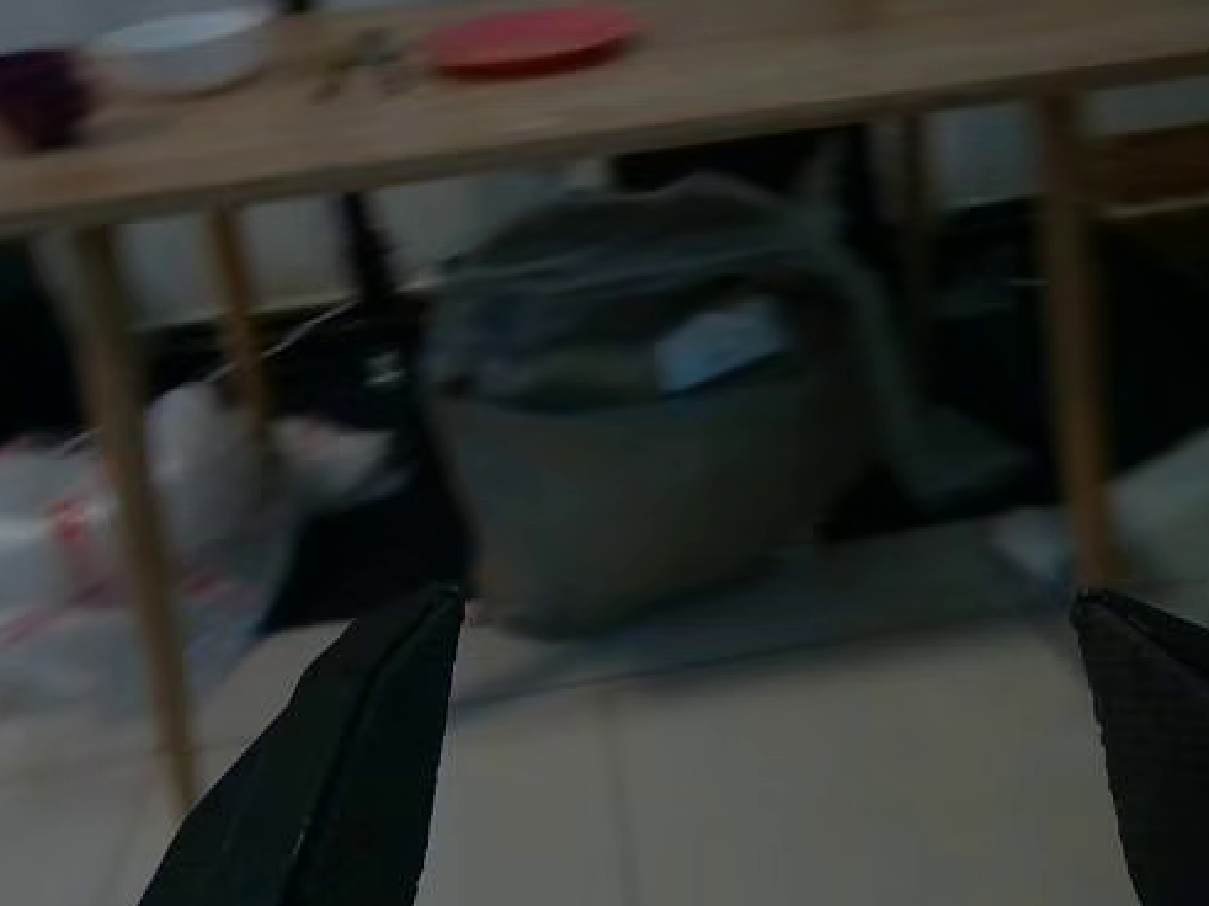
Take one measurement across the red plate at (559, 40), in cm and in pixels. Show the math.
True size ≈ 18.8 cm
Edge pixels: (422, 54), (635, 33)
Size in pixels = √((635 − 422)² + (54 − 33)²) = 214 px
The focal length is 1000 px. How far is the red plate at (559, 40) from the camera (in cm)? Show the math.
Depth = focal length × true size ÷ size in pixels = 1000 × 18.8 ÷ 214 = 87.9 cm
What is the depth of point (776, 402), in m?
0.98
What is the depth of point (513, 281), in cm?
107.6
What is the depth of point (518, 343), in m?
1.03
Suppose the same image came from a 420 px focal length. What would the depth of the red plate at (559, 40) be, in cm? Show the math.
Depth = focal length × true size ÷ size in pixels = 420 × 18.8 ÷ 214 = 36.9 cm
